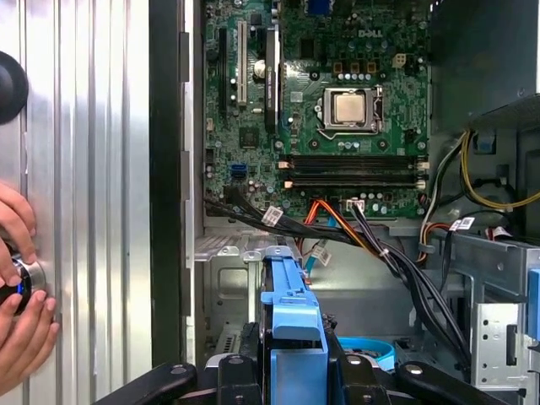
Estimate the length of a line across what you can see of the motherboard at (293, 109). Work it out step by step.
Real size ~ 24.4 cm
Edge pixels: (205, 109), (428, 109)
Size in the image = 428 - 205 = 223 px
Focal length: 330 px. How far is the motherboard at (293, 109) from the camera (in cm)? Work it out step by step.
Distance = focal length * real size / size in the image = 330 * 24.4 / 223 = 36.1 cm
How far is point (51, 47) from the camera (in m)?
0.380
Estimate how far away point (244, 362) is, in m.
0.107
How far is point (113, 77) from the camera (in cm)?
38.2
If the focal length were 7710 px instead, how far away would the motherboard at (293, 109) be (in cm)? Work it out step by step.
Distance = focal length * real size / size in the image = 7710 * 24.4 / 223 = 843.6 cm
